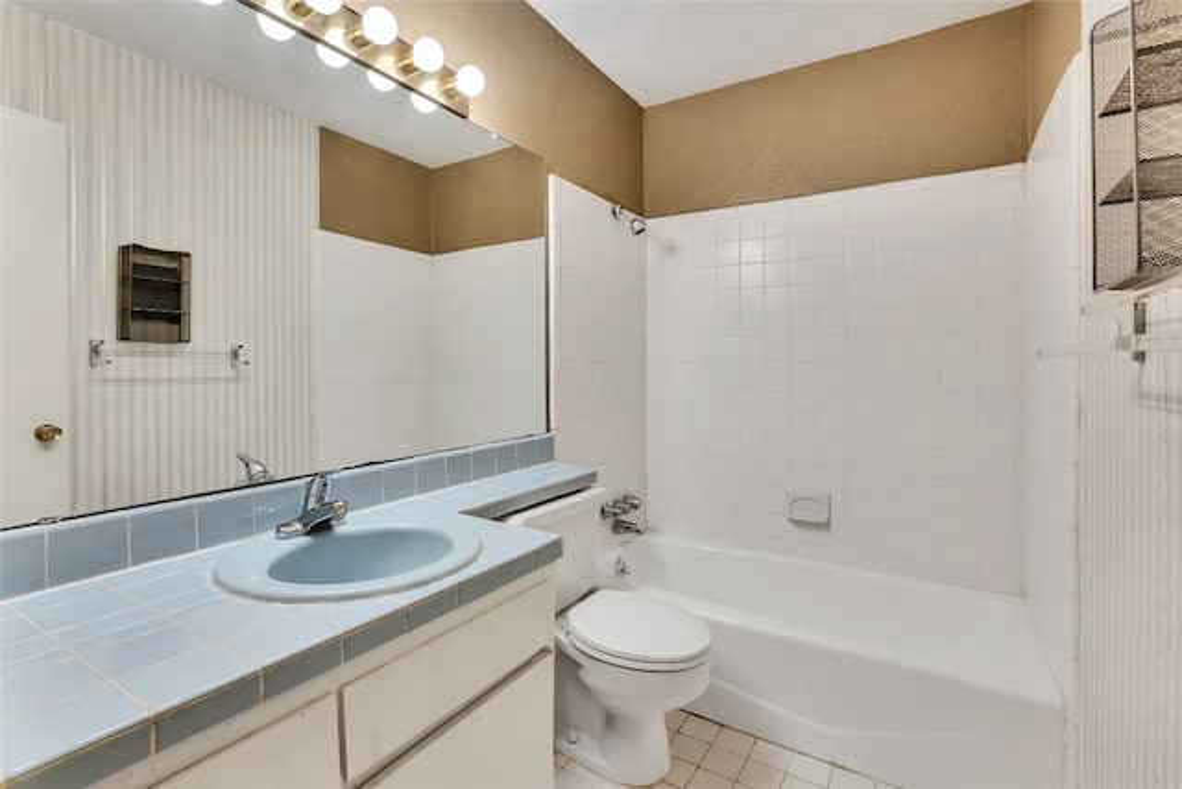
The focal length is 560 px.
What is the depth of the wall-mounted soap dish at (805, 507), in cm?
233.2
